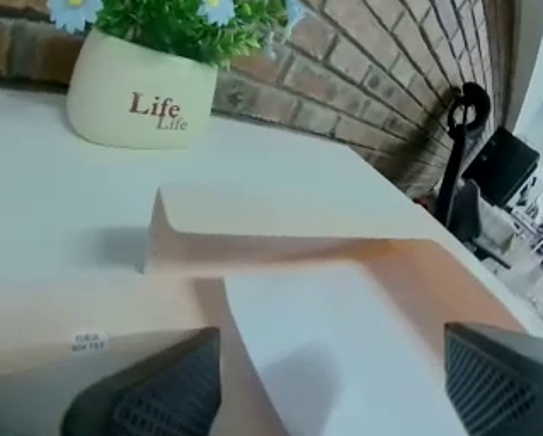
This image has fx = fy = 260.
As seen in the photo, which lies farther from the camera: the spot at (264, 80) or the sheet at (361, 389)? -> The spot at (264, 80)
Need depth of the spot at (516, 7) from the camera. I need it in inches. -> Around 17 inches
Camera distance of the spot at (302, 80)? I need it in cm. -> Around 35 centimeters
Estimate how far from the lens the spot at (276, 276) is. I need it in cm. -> Around 16 centimeters
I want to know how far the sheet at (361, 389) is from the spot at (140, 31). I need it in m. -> Around 0.26 meters
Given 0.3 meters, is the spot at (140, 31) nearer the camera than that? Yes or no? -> Yes
